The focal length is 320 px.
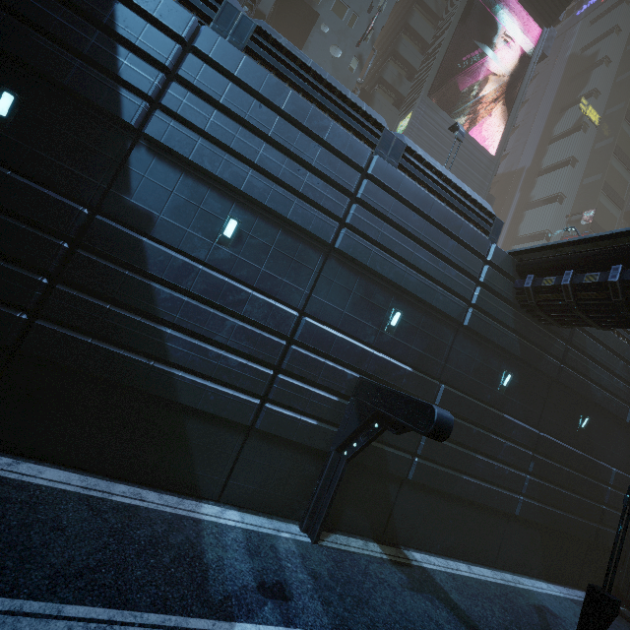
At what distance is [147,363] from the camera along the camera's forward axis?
8.12 m

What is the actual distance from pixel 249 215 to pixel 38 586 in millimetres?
8626

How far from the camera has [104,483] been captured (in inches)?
305

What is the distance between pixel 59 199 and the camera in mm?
7418

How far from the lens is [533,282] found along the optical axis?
12094 mm

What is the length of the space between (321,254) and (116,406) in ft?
23.2

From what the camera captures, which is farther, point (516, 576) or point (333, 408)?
point (516, 576)

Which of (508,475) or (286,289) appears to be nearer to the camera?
(286,289)

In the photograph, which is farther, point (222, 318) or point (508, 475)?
point (508, 475)

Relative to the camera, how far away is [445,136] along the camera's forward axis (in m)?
25.6

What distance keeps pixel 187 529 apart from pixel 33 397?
4790 mm

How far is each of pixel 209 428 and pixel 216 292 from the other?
3.83 metres

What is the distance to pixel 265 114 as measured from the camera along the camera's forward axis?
30.0 ft

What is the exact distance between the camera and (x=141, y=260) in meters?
8.04

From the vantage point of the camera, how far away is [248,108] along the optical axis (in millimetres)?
8969

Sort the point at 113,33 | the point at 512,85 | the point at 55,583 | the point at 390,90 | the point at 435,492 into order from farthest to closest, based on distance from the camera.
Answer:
the point at 512,85, the point at 390,90, the point at 435,492, the point at 113,33, the point at 55,583

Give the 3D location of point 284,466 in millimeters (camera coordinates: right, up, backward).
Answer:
(-925, -4654, -9703)

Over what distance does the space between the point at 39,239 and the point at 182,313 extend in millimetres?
3491

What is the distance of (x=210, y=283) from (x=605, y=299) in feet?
40.6

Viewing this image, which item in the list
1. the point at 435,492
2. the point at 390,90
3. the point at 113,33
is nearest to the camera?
the point at 113,33

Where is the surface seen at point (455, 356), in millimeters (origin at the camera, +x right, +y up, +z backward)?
(5385, -1606, -12094)

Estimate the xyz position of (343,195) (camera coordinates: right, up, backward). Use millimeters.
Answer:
(898, 3827, -10078)

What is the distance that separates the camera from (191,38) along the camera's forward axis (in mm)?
8594
